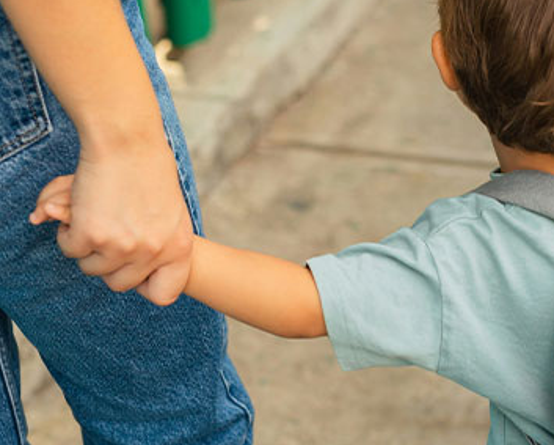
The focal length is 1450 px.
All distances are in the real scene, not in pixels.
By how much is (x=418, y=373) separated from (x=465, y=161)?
0.83 m

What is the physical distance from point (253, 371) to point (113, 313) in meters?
1.33

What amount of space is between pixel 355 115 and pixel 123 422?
85.5 inches

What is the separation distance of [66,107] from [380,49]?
2784 mm

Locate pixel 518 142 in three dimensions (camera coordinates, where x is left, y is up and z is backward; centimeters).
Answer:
(-23, 8, -139)

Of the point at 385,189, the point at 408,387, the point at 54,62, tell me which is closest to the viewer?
the point at 54,62

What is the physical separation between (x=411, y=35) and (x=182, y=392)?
2.63 meters

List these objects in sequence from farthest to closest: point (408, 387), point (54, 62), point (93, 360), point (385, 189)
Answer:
point (385, 189) > point (408, 387) > point (93, 360) > point (54, 62)

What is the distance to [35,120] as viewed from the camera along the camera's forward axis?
50.9 inches

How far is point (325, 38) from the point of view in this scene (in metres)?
3.88

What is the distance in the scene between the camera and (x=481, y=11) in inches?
52.8

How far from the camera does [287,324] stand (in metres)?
1.39

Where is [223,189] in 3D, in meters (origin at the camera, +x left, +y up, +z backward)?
(0.12, 0.08, -3.32)

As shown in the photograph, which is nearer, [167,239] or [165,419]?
[167,239]

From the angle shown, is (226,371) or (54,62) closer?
(54,62)

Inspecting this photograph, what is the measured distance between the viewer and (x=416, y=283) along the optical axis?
54.6 inches

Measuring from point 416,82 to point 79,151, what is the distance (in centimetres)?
253

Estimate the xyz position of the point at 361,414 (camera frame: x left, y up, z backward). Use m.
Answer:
(-0.15, -0.34, -2.61)

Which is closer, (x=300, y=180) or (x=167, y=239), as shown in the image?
(x=167, y=239)

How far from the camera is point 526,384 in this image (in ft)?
4.64

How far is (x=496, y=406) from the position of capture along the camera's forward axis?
1.47 m

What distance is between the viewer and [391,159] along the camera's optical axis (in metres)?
3.43

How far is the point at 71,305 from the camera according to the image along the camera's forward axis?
1.41m
